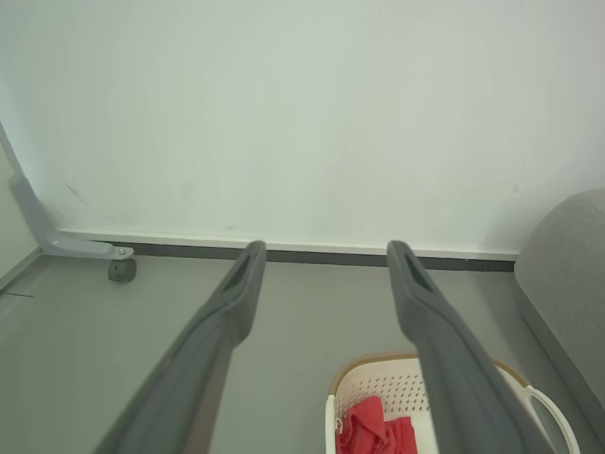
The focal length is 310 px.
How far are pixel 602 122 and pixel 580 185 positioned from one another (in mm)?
144

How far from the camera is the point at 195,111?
61.3cm

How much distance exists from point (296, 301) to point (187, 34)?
1.848 ft

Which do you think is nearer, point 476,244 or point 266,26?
point 266,26

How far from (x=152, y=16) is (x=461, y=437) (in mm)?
681

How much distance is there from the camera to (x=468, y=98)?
1.881 feet

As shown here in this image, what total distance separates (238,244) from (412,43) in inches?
22.00

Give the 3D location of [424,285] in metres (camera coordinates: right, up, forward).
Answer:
(0.042, -0.020, 0.102)

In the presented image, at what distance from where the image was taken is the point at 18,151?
0.656 meters

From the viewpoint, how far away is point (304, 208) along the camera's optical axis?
0.718m

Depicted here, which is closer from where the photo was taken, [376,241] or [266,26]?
[266,26]

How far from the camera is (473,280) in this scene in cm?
76.5

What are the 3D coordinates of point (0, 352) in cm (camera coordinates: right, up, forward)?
(-56.5, -23.5, 57.0)

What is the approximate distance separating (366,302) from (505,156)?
1.458 ft

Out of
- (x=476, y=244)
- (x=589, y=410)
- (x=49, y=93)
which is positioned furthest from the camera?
(x=476, y=244)

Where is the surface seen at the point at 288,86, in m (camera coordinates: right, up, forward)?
(-0.025, 0.261, 0.582)

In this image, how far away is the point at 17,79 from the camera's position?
58.5cm

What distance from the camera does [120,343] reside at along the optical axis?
60.4 cm

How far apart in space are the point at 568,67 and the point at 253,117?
23.84 inches

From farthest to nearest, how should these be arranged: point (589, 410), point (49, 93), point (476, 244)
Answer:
point (476, 244), point (49, 93), point (589, 410)

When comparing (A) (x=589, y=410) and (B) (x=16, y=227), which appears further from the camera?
(B) (x=16, y=227)

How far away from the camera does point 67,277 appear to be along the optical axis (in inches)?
29.01

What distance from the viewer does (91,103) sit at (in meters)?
0.610
